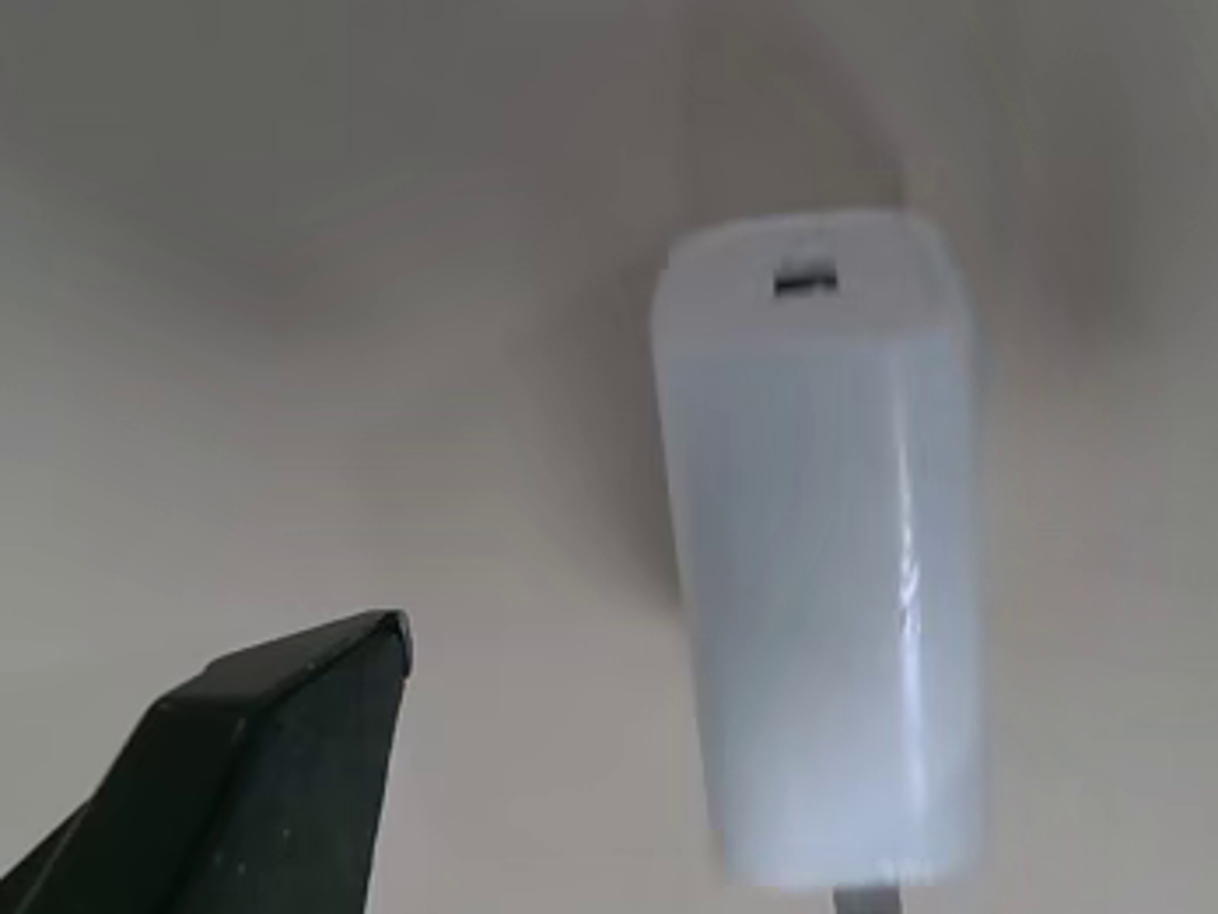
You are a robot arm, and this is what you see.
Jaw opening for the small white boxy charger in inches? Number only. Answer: 0.9
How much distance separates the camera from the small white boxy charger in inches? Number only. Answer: 4.0
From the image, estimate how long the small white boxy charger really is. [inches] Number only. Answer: 2.2
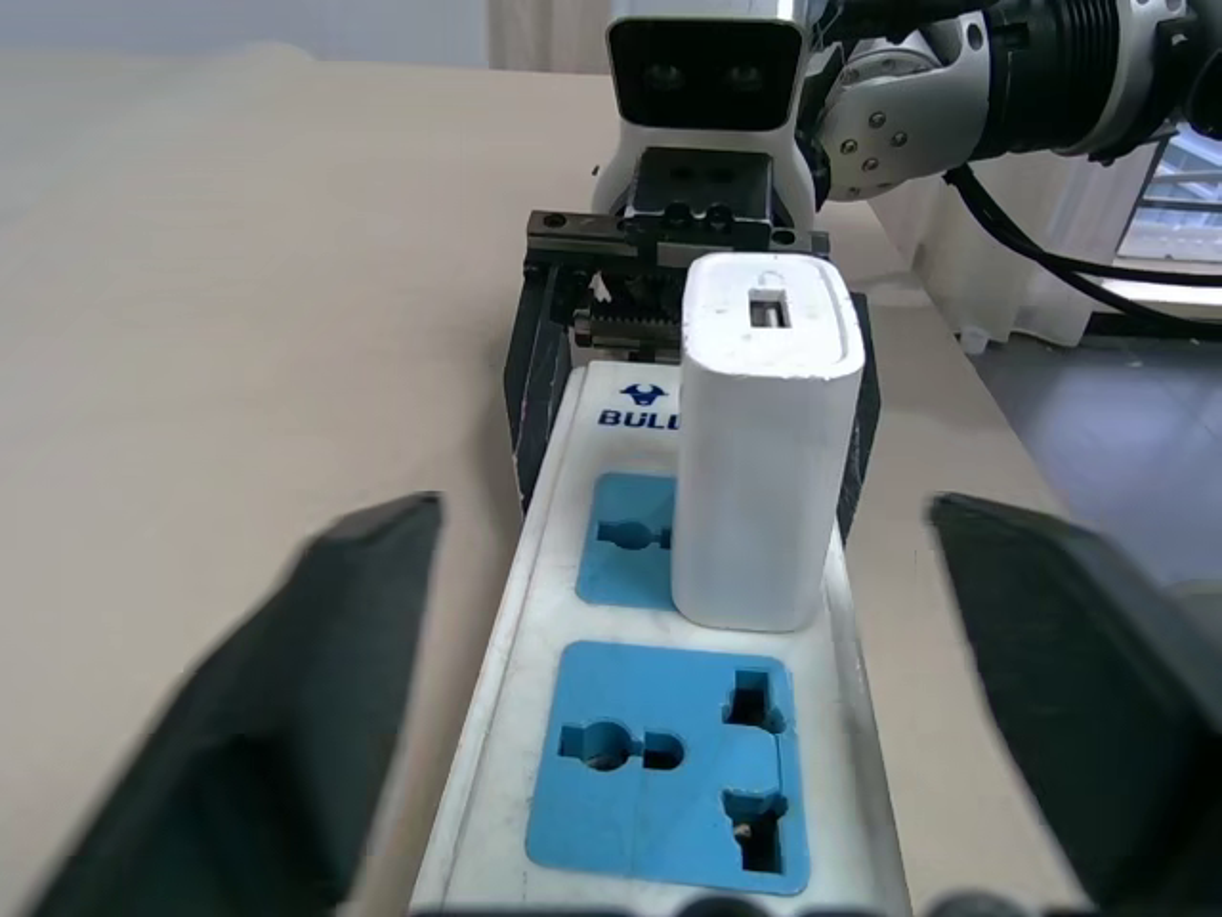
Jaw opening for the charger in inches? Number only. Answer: 0.9
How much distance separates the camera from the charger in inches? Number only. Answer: 4.0
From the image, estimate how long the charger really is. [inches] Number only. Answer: 2.4
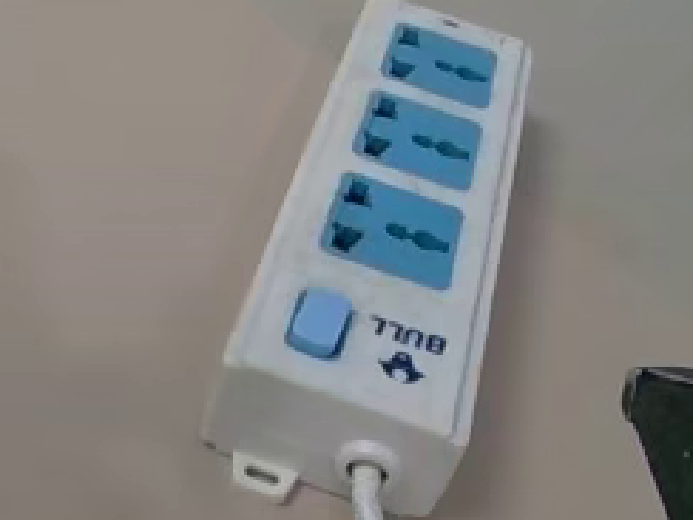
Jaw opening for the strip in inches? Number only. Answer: 2.1
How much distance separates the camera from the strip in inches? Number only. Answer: 10.6
